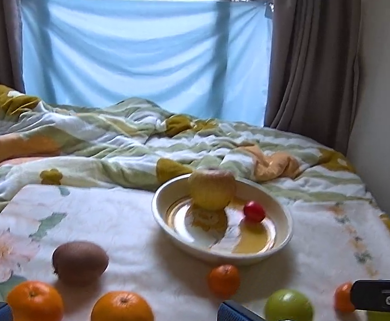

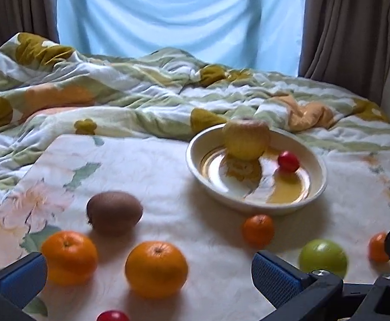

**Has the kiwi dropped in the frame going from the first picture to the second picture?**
No

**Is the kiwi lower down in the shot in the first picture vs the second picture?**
Yes

